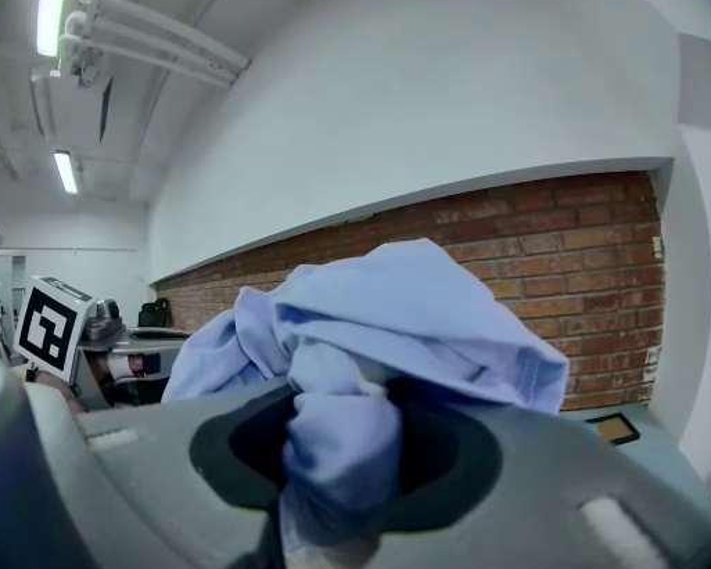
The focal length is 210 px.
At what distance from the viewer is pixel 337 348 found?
9.2cm

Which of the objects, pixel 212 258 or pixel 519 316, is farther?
pixel 212 258

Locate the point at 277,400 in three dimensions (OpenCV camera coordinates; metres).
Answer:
(-0.031, 0.048, 0.077)

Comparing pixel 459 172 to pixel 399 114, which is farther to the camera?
pixel 399 114

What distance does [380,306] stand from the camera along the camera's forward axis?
96 mm

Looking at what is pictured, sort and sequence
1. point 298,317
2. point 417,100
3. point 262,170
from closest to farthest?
point 298,317, point 417,100, point 262,170

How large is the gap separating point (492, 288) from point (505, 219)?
0.200 metres

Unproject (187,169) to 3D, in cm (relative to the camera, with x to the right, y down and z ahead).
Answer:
(-156.1, -106.7, 145.9)

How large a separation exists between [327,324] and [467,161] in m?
0.544

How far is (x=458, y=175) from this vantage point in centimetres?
45.0

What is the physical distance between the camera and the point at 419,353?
87 mm

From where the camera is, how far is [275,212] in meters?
0.798

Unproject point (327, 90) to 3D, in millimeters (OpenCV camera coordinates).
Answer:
(-96, -741, 615)

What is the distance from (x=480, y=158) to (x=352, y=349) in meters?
0.554

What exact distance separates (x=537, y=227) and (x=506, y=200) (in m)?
0.115

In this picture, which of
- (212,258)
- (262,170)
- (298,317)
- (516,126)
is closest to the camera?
(298,317)

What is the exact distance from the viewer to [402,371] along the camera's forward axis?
85mm

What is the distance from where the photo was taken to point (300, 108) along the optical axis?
0.692m

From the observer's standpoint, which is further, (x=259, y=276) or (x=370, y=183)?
(x=259, y=276)

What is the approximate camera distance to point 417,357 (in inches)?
3.40

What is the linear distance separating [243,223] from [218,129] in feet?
3.075

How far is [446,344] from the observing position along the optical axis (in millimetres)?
88

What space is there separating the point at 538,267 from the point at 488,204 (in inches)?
8.94
